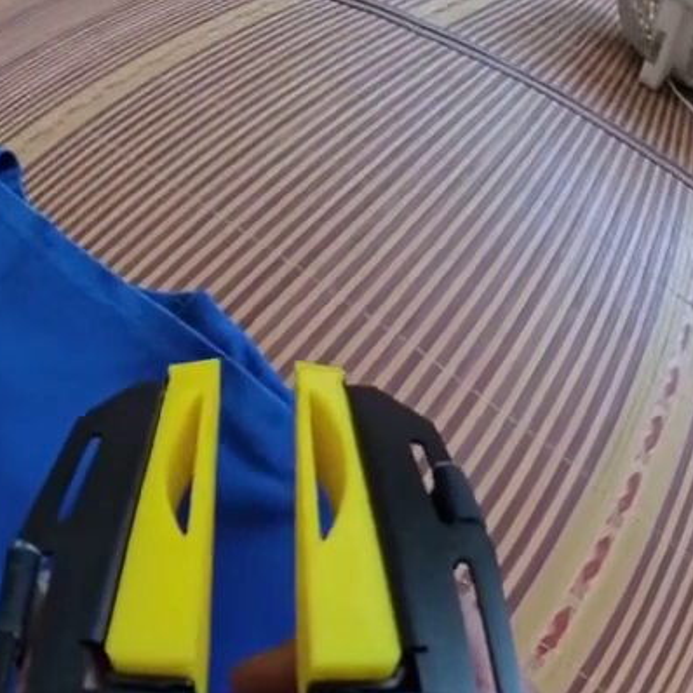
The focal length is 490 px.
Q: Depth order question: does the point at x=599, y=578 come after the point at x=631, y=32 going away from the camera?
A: no
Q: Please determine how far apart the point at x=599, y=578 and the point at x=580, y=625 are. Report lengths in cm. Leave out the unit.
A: 3.1
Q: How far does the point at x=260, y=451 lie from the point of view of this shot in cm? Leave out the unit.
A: 26.6
